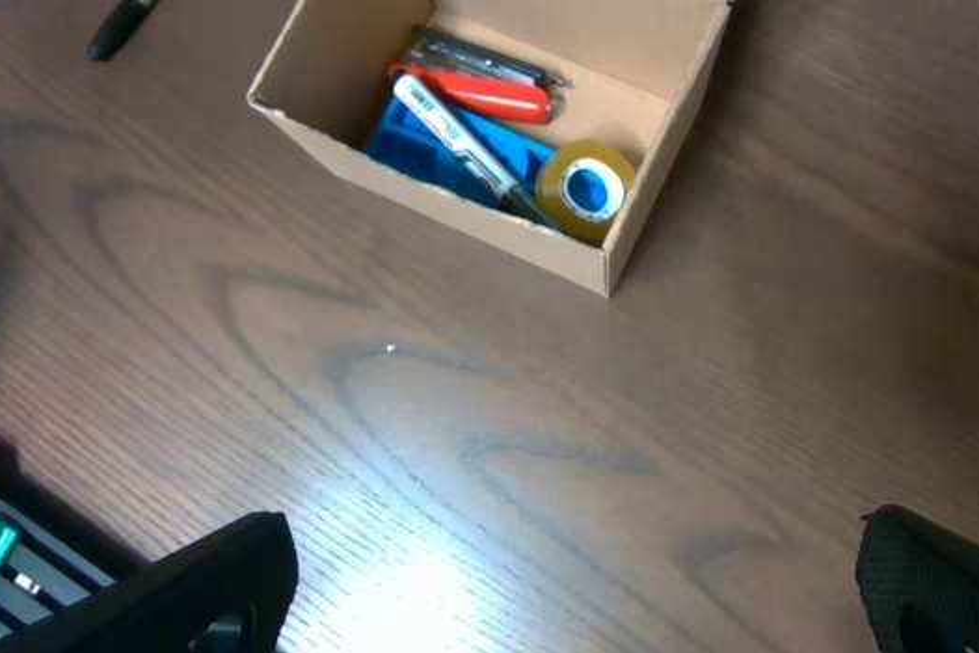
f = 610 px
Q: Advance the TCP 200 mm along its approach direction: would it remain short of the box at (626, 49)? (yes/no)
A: yes
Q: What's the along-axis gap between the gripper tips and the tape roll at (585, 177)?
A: 271 mm in the pointing direction.
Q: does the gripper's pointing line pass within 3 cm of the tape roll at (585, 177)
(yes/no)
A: yes
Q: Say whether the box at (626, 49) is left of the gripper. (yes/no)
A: no
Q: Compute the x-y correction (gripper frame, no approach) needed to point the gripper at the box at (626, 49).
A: Go 30 mm to the right and 76 mm up.
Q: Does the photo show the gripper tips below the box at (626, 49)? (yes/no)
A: Yes.
